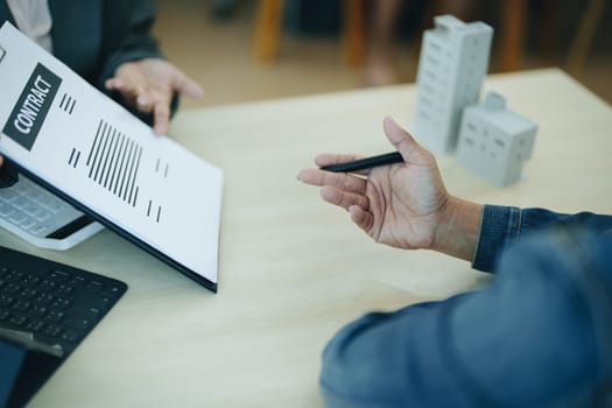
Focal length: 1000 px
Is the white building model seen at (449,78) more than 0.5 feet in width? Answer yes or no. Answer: no
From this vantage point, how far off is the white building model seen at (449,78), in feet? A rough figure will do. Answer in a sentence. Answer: It's 4 feet away.
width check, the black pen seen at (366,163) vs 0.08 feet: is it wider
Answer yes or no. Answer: no
